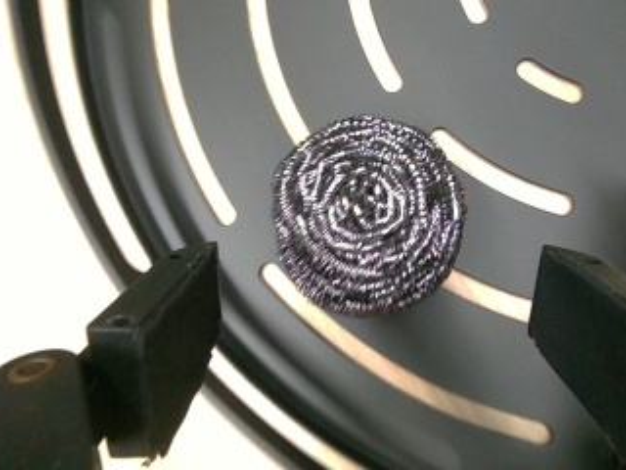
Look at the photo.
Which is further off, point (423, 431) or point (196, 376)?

point (423, 431)

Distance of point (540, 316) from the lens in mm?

94 millimeters

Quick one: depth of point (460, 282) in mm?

152 millimeters

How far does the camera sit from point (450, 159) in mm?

155 millimeters

